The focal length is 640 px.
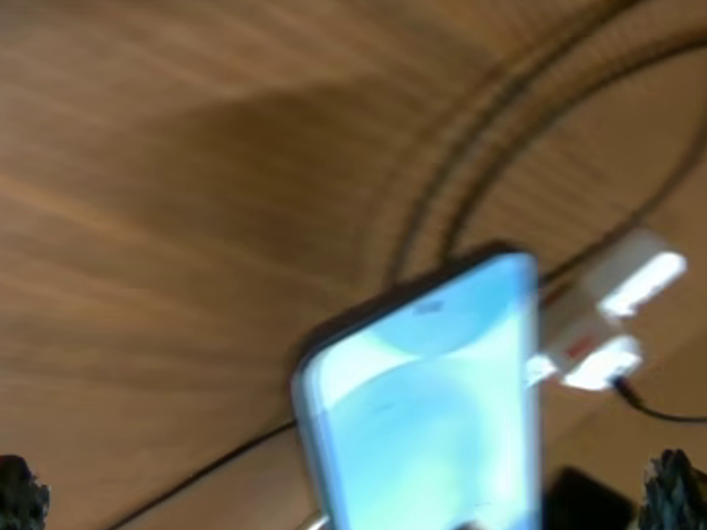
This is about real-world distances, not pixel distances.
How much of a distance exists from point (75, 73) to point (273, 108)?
60 mm

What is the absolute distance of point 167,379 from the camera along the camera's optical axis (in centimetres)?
28.7

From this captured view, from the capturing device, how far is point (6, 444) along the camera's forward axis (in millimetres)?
266

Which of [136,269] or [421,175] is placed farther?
[421,175]

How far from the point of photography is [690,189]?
0.41 meters

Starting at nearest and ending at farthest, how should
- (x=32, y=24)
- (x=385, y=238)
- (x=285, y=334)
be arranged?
(x=32, y=24) < (x=385, y=238) < (x=285, y=334)

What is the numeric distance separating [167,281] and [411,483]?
0.393ft

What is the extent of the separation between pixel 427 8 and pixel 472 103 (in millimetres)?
52

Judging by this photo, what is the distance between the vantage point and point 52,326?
22.7cm

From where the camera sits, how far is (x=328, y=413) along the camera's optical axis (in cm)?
14.7

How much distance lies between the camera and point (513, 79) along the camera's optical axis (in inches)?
9.64

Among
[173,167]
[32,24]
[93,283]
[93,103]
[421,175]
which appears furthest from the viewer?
[421,175]

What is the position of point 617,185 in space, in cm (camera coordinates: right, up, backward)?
(14.7, 4.4, -35.5)

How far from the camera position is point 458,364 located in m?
0.17

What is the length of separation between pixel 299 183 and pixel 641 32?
15.5cm

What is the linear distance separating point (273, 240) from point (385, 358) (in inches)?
4.25

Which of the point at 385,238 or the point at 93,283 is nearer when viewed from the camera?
the point at 93,283

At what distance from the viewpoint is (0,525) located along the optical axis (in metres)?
0.09

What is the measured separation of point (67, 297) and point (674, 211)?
37.3 cm

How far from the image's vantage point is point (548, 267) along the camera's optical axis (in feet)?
1.29

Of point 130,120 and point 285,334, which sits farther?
point 285,334

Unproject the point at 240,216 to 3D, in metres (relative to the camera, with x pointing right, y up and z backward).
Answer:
(-0.041, 0.017, -0.231)

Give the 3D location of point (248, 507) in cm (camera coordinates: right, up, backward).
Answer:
(-7.6, -17.7, -46.2)
